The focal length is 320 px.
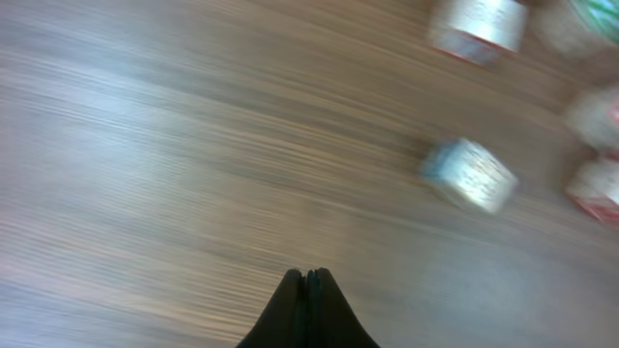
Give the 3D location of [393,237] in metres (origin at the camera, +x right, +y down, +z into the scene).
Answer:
(0.055, 0.042, 0.212)

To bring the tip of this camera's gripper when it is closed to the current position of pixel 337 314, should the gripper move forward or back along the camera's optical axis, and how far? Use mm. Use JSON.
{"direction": "back", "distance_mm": 30}

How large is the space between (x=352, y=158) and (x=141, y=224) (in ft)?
0.452

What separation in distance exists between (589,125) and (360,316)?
0.215 meters

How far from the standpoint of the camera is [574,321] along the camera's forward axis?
23.1cm

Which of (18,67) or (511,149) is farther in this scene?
(511,149)

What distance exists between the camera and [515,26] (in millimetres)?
229

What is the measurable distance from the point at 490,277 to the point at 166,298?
218 millimetres

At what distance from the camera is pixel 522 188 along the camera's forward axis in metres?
0.227

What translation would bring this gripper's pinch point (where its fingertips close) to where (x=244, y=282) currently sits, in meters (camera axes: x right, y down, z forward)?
(-0.041, 0.034, 0.102)

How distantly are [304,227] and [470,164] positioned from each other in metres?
0.109

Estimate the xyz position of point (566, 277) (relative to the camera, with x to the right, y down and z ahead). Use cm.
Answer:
(19.0, 7.7, 23.1)

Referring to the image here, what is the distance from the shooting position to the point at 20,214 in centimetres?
18.0

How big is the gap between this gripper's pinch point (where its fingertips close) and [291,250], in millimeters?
108

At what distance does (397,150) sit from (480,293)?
0.387ft

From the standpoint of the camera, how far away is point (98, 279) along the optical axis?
185 millimetres

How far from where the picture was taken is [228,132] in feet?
0.648

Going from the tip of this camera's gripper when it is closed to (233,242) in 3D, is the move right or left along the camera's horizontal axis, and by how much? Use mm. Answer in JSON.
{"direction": "left", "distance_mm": 47}

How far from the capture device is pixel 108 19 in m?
0.188

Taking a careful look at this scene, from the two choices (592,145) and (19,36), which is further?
(592,145)

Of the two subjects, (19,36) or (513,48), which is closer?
(19,36)

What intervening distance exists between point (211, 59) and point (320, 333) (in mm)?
184

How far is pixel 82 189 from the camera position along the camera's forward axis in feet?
0.606

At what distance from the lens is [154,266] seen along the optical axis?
0.190m

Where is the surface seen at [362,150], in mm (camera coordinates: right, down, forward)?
(34, -16, 210)
